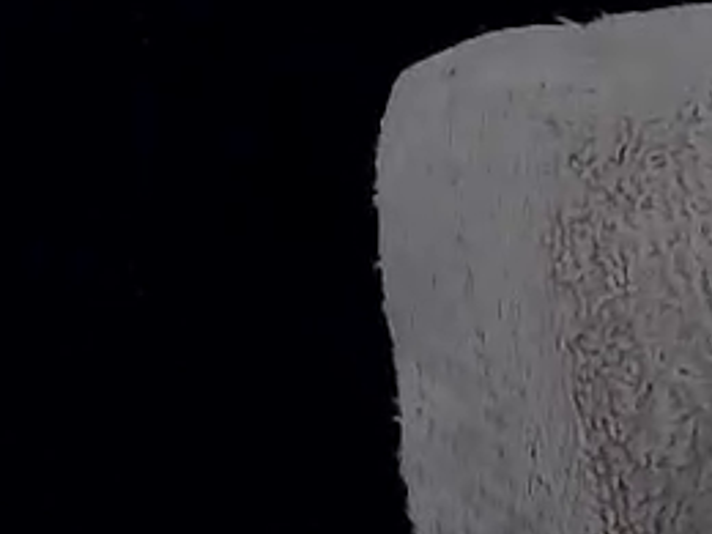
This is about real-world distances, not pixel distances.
Between the spot at pixel [631, 45] and the spot at pixel [664, 294], the distance is 0.029 m.
The spot at pixel [510, 319] sits 0.147 m from the camera.
The spot at pixel [631, 45] has a depth from the camera of 0.158 m.
Straight-line distance, the spot at pixel [425, 368] to the spot at pixel [664, 154]: 0.033 m.
A straight line from the spot at pixel [510, 319] to the spot at pixel [705, 313] would be 0.019 m long.
